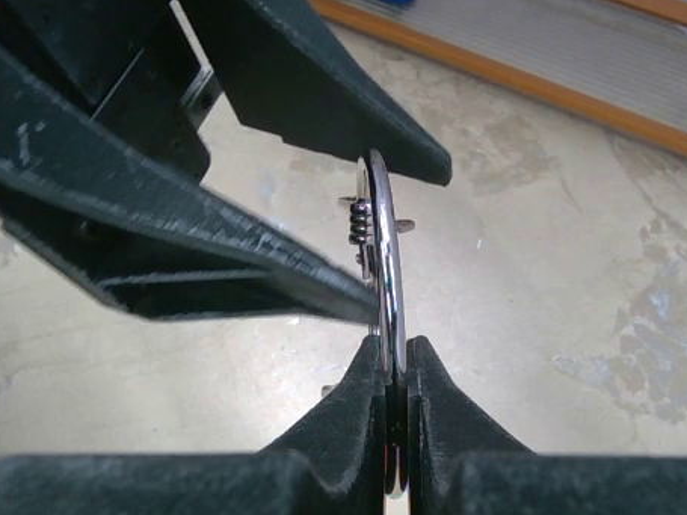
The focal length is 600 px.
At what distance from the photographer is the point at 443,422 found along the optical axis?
0.088 meters

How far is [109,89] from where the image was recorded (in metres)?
0.157

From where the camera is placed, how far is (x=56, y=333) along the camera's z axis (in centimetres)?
44.0

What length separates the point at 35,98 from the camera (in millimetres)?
120

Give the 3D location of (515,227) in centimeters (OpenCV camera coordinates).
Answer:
(13.5, -2.4, 45.6)

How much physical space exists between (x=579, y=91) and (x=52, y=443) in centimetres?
50.1

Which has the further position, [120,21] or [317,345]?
[317,345]

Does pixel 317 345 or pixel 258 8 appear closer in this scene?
pixel 258 8

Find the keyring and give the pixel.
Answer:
(385, 237)

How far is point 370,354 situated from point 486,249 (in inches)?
13.33

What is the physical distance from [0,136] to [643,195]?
18.30 inches

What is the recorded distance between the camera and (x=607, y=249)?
0.439 m

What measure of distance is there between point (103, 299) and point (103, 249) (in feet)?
0.059

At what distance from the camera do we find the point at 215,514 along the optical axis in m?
0.033

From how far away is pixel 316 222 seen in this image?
47.4cm

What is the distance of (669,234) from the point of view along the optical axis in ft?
1.447

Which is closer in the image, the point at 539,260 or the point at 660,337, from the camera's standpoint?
the point at 660,337

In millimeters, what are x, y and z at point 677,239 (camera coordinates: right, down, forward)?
(260, -15, 439)
